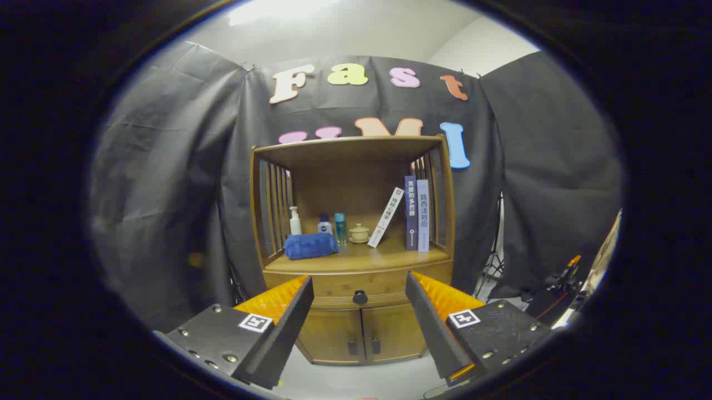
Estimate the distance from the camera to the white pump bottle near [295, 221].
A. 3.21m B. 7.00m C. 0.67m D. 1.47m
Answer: C. 0.67m
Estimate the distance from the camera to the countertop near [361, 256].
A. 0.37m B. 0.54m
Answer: B. 0.54m
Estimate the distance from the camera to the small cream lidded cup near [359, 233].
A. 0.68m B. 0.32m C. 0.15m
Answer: A. 0.68m
